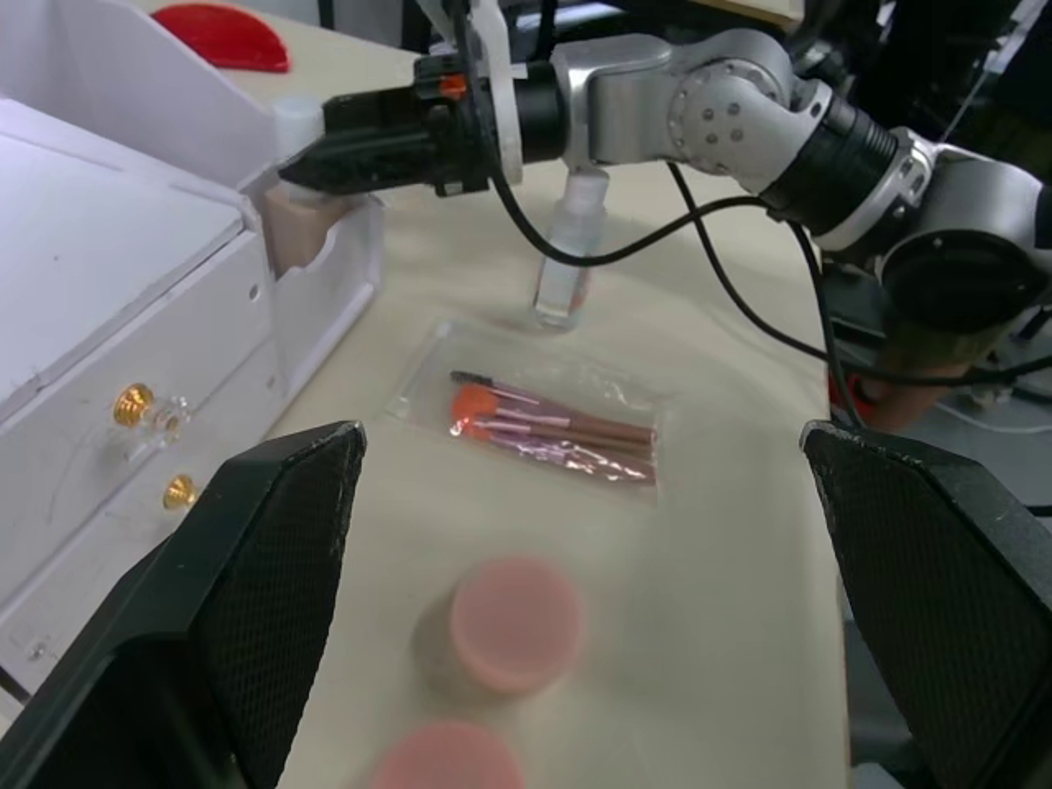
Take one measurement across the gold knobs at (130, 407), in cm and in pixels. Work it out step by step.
Real size ≈ 1.3 cm
Endpoints: (120, 423), (144, 387)
Size in the image = sqrt((144 - 120)^2 + (423 - 387)^2) = 43 px
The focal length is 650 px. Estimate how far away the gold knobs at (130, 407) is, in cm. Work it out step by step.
Distance = focal length * real size / size in the image = 650 * 1.3 / 43 = 19.7 cm
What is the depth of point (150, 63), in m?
0.344
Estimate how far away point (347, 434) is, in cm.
9.5
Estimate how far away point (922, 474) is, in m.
0.073
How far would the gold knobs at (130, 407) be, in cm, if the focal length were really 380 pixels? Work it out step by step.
Distance = focal length * real size / size in the image = 380 * 1.3 / 43 = 11.5 cm
